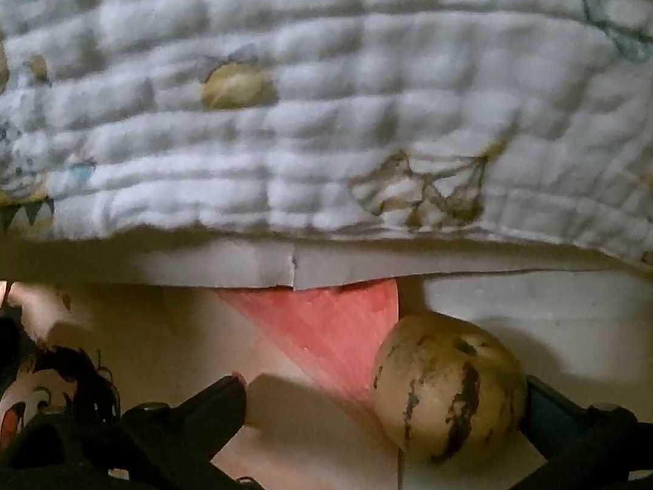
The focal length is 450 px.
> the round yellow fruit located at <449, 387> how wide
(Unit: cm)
4.5
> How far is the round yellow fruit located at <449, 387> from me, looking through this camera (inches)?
4.7
